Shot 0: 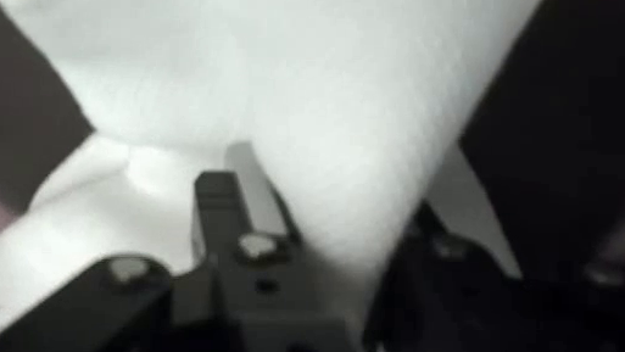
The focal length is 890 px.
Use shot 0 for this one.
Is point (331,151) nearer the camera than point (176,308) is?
No
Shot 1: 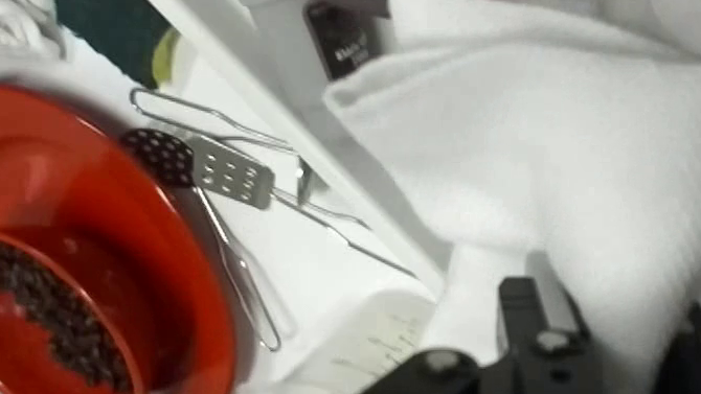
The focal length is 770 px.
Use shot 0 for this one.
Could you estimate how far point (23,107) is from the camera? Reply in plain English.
The image puts point (23,107) at a depth of 207 millimeters.
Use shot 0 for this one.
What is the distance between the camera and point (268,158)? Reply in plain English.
The distance between the lens and point (268,158) is 155 millimeters.
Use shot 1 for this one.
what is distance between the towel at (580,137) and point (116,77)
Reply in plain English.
Measured point to point, the towel at (580,137) and point (116,77) are 335 millimeters apart.
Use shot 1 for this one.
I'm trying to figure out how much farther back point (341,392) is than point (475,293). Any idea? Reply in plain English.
Point (341,392) is more remote from the camera than point (475,293) by 163 millimeters.
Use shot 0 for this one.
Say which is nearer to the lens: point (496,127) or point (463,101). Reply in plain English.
Of point (496,127) and point (463,101), the camera is closer to point (463,101).
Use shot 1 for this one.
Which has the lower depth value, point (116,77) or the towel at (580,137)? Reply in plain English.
When point (116,77) and the towel at (580,137) are compared by distance to the camera, the closer is the towel at (580,137).
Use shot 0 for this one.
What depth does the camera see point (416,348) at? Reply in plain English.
Point (416,348) appears at a camera distance of 134 millimeters.
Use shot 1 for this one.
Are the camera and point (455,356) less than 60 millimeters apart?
No
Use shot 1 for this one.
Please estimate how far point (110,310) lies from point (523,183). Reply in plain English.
The vector from point (110,310) to point (523,183) has a length of 347 millimeters.
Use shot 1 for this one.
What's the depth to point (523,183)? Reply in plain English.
From the lens, point (523,183) is about 153 millimeters away.
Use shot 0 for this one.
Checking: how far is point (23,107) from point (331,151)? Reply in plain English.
In the real scene, point (23,107) and point (331,151) are separated by 96 millimeters, point to point.
